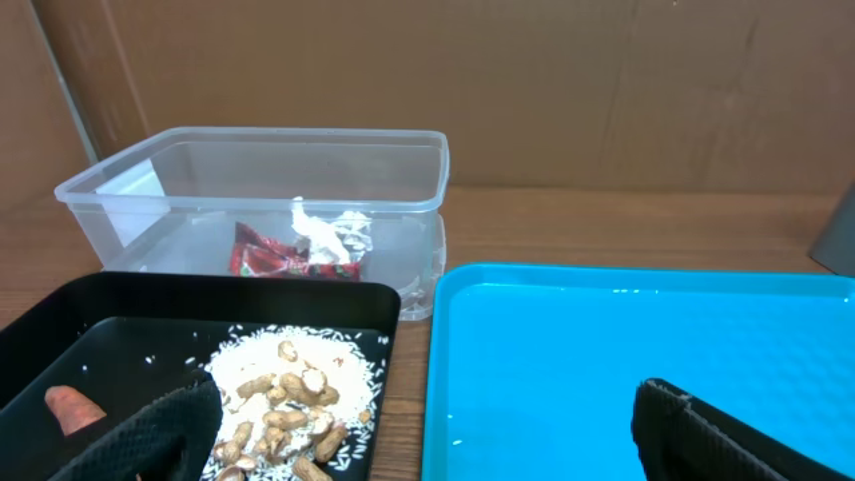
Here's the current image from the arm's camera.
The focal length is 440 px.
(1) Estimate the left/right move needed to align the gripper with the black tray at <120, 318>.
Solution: left by 25.8 cm
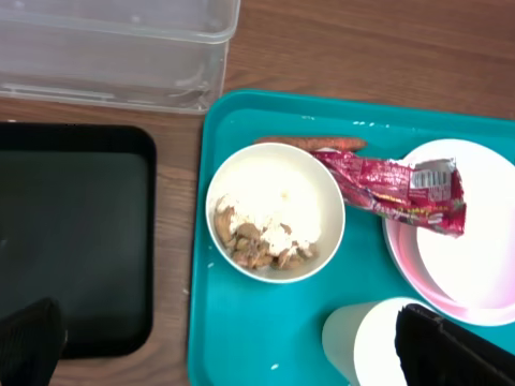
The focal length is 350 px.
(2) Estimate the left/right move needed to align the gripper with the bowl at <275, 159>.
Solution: right by 4.0 cm
